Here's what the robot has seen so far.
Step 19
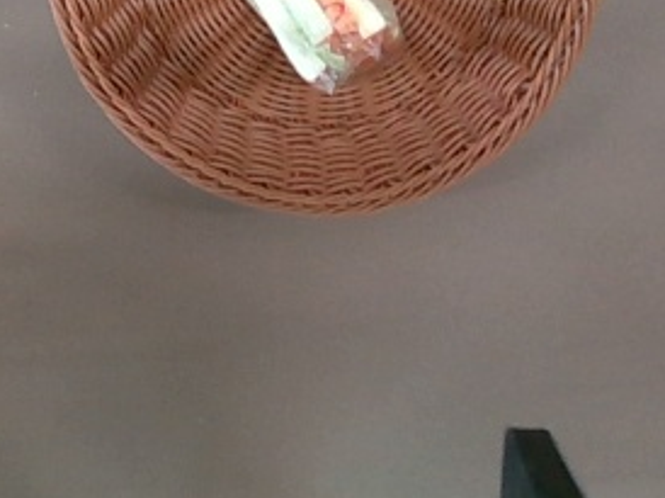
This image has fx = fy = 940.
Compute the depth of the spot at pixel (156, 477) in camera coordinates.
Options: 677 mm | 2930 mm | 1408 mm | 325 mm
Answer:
677 mm
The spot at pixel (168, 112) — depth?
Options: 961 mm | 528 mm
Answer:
528 mm
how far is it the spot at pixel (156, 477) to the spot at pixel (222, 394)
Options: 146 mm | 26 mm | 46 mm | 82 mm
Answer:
82 mm
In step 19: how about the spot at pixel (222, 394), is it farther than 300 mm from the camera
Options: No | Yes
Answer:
Yes
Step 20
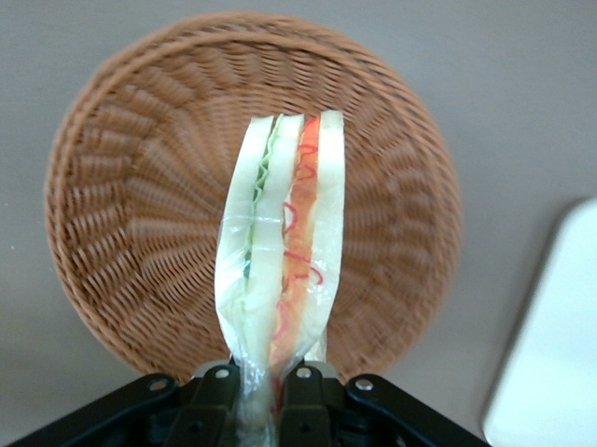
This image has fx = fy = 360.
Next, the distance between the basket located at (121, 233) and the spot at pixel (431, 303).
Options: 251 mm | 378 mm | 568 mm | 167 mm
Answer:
251 mm
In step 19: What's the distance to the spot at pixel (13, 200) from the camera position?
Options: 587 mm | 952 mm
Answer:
587 mm
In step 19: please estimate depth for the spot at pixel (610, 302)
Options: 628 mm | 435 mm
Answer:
628 mm
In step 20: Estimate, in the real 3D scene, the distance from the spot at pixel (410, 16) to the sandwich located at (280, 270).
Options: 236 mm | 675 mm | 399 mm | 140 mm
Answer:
236 mm
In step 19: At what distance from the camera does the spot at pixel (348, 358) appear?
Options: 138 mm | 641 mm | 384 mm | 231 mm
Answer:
641 mm
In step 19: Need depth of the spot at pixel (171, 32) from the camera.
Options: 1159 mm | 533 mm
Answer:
533 mm
